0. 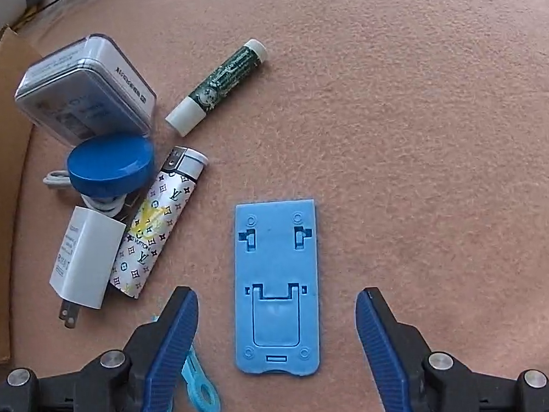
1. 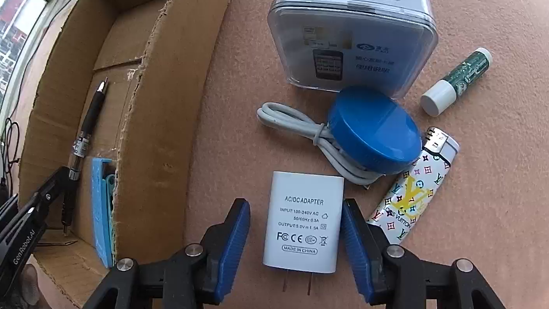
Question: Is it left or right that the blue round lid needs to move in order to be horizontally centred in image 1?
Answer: Left.

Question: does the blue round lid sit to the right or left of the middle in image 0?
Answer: Left.

